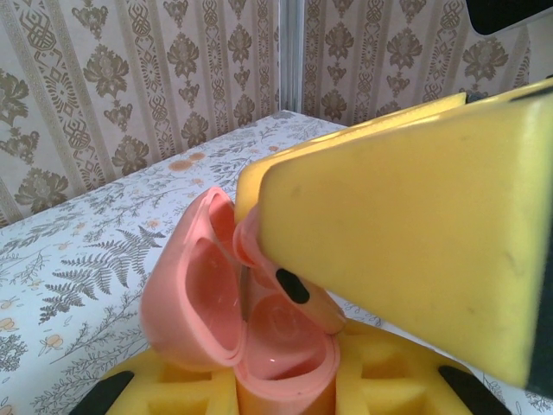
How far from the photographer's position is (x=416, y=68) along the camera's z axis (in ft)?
2.090

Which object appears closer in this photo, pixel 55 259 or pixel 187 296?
pixel 187 296

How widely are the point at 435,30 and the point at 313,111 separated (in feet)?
1.054

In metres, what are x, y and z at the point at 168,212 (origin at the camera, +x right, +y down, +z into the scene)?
(-0.155, 0.006, 0.473)

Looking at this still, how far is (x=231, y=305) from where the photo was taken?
0.072 metres

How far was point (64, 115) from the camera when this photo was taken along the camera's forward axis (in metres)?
0.466

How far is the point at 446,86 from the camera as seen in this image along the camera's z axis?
0.620 m

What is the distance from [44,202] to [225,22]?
0.438 meters

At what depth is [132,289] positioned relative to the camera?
35.9 cm

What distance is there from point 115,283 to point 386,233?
384 mm

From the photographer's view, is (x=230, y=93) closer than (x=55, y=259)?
No

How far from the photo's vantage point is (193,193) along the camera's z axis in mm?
513

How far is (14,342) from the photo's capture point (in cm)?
30.6

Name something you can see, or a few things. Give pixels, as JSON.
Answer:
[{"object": "open charging case", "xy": [190, 298]}]

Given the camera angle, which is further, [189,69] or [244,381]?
[189,69]

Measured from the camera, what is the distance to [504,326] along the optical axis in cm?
3.8

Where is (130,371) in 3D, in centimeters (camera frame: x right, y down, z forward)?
(-2.9, 3.2, 6.5)

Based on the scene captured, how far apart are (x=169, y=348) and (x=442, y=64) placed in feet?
2.275
